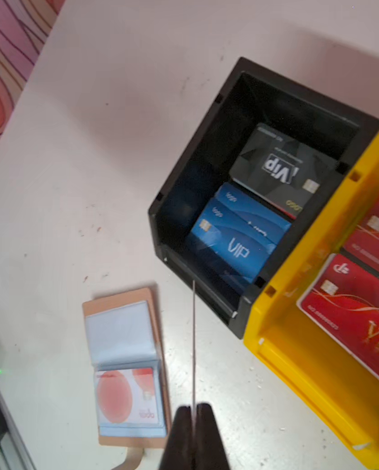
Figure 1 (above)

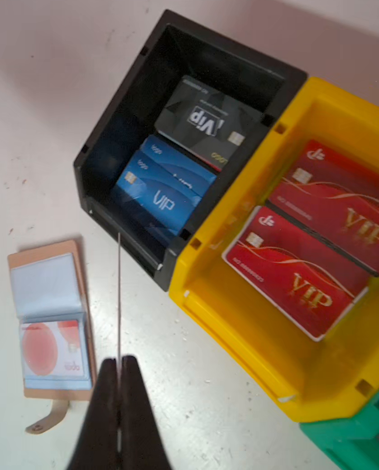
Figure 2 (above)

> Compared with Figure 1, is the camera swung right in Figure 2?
yes
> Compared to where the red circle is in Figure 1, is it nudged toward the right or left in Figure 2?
left
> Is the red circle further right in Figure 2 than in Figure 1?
no
